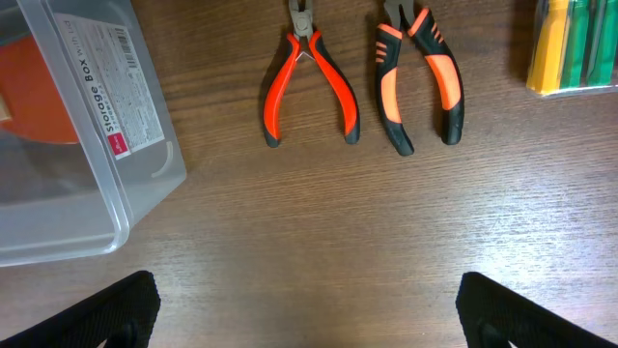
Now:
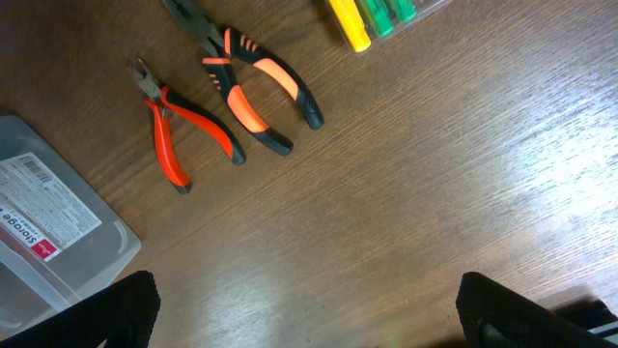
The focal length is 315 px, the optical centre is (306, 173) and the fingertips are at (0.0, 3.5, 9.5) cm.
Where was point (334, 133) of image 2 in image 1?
[455, 155]
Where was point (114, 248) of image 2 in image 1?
[153, 169]
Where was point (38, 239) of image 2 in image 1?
[114, 130]
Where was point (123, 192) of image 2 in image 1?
[195, 115]
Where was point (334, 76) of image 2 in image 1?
[488, 103]
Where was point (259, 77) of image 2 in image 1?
[417, 69]
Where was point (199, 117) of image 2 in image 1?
[338, 79]
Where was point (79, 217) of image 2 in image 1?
[149, 122]
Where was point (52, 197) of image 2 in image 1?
[133, 88]
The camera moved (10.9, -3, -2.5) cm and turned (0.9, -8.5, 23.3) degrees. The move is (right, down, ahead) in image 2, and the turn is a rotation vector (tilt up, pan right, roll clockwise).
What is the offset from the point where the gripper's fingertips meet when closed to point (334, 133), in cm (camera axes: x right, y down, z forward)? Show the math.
Same point in image 1: (455, 155)
Lens distortion: small
Without the rotation = (455, 155) rotated by (-0.9, 8.5, -23.3) degrees = (495, 87)
Disparity in x = 495 - 334 = 161 px
Pixels from centre = 495 - 306 = 189 px
Depth = (focal length × move right - pixels from centre × move ahead) / disparity = (315 × 10.9 - 189 × (-2.5)) / 161 = (3433.5 - (-472.5)) / 161 = 3906 / 161 = 24.3 cm
Right of the camera = (x - centre x) × depth / focal length = (334 - 306) × 24.3 / 315 = 2.2 cm
Down from the camera = (y - centre y) × depth / focal length = (133 - 173) × 24.3 / 315 = -3.1 cm
From the fingertips = (right, down, depth) - fingertips = (2.2, -3.1, 24.3) - (0.0, 3.5, 9.5) = (2.2, -6.6, 14.8) cm
Between the fingers? no
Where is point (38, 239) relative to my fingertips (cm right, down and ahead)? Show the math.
Same point in image 1: (114, 130)
Lens distortion: small
Without the rotation = (114, 130) rotated by (-0.9, 8.5, -23.3) degrees = (172, 202)
Disparity in x = 172 - 38 = 134 px
Pixels from centre = 172 - 306 = -134 px
Depth = (focal length × move right - pixels from centre × move ahead) / disparity = (315 × 10.9 - (-134) × (-2.5)) / 134 = (3433.5 - 335) / 134 = 3098.5 / 134 = 23.1 cm
Right of the camera ≈ -20.0 cm
Down from the camera ≈ 4.9 cm
From the fingertips = (right, down, depth) - fingertips = (-20.0, 4.9, 23.1) - (0.0, 3.5, 9.5) = (-20.0, 1.4, 13.6) cm
Between the fingers? no
